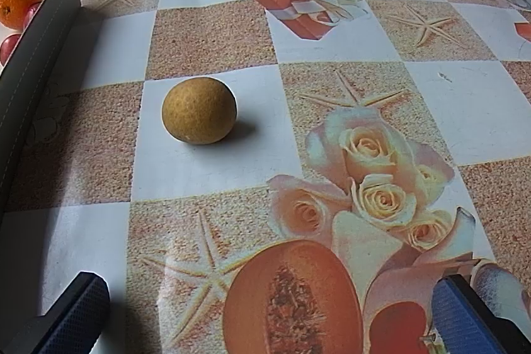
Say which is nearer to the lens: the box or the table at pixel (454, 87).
the box
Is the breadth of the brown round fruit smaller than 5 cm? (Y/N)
Y
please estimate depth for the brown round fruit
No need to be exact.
13 cm
